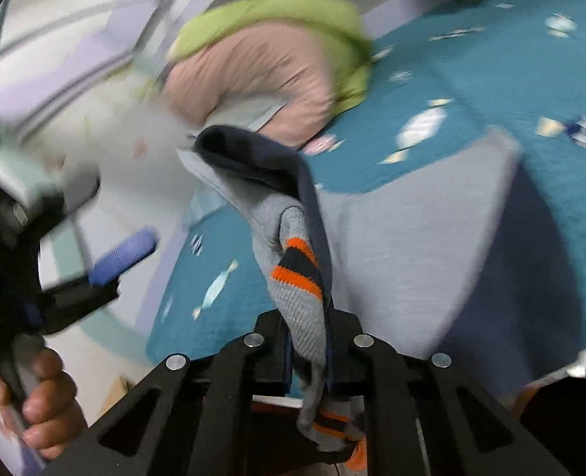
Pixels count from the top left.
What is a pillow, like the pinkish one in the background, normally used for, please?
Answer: Resting the head on
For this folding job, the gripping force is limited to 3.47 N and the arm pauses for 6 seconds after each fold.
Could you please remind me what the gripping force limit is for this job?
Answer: 3.47 N
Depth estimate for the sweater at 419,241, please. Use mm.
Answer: 236
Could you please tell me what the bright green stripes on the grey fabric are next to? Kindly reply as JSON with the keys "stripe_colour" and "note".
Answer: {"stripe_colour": "orange", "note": "The stripes on the grey fabric are orange rather than green, and they are next to dark bands."}
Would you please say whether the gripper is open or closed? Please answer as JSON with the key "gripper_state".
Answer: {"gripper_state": "closed"}
